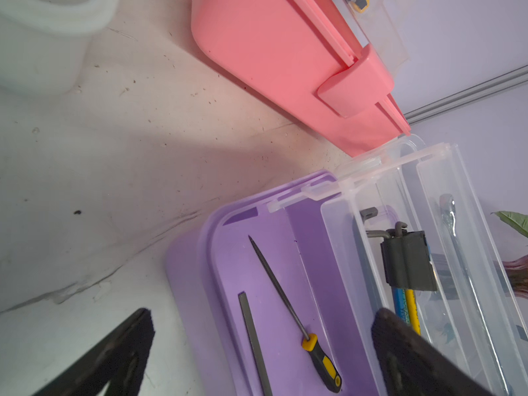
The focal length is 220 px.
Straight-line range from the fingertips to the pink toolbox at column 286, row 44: 0.183 metres.
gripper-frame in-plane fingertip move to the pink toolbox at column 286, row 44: Right: 0.016 metres, up: 0.109 metres.
